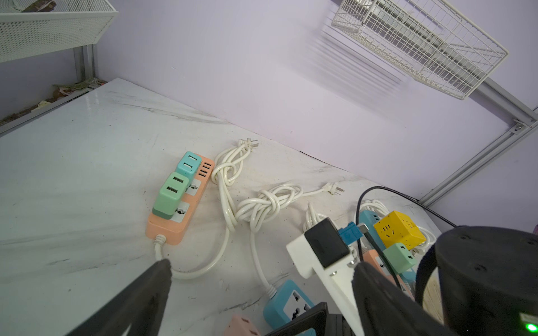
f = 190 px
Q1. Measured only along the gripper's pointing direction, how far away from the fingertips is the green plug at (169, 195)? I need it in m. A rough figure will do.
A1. 0.13 m

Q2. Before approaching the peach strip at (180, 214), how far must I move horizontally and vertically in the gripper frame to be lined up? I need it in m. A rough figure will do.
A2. left 0.12 m, then down 0.09 m

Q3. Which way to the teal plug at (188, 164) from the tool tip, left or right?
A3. left

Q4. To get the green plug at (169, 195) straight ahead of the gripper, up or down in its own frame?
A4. down

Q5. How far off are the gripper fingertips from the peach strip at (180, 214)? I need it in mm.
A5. 211 mm

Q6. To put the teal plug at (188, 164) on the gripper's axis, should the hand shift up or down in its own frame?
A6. down

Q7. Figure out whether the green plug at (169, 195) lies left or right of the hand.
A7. left

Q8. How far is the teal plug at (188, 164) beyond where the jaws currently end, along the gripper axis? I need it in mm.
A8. 187 mm

